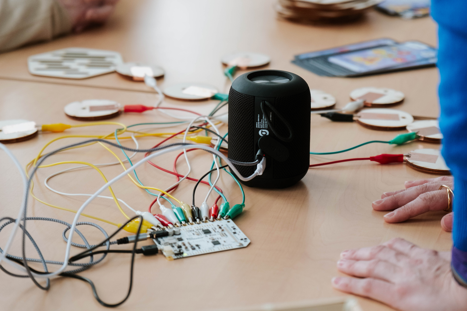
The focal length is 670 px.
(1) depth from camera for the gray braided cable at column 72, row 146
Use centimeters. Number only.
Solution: 66.9
